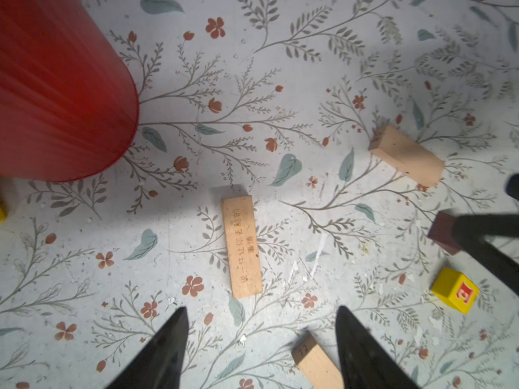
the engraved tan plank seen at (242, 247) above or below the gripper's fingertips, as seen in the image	above
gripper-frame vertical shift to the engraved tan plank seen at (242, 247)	down 2.6 cm
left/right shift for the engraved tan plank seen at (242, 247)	left 1.4 cm
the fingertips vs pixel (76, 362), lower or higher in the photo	higher
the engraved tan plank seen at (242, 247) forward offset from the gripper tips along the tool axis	7.7 cm
